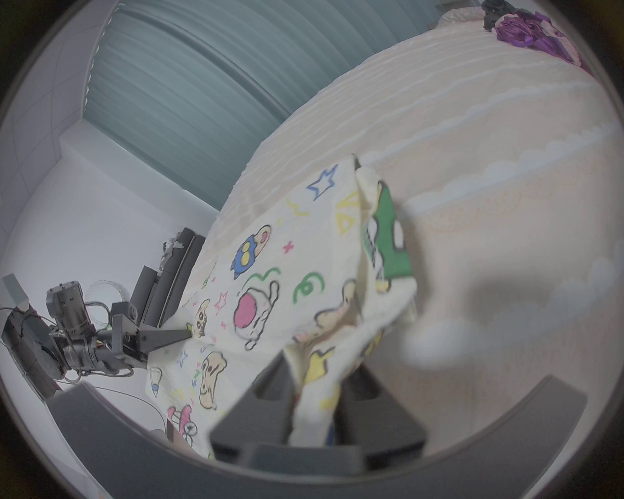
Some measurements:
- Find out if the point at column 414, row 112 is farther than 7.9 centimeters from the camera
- yes
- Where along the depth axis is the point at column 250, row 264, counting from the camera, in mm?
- 127 millimeters
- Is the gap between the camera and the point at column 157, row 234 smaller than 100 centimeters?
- no
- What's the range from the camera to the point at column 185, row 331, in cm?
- 17.1 centimeters
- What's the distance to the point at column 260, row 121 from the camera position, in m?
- 1.206 meters
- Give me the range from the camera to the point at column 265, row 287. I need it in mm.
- 106 millimeters
